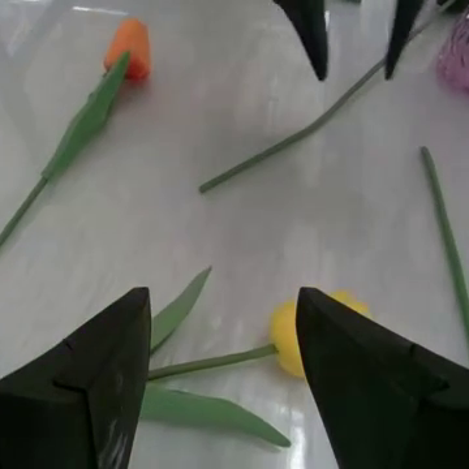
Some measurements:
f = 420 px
Q1. Does 5 in of forward motion overshoot the leaf at pixel <177, 408>, in terms of where the gripper's fingertips end up?
a: No b: Yes
A1. b

Q2. to avoid bumping into the leaf at pixel <177, 408>, should the gripper go left or right?
a: right b: left
A2. a

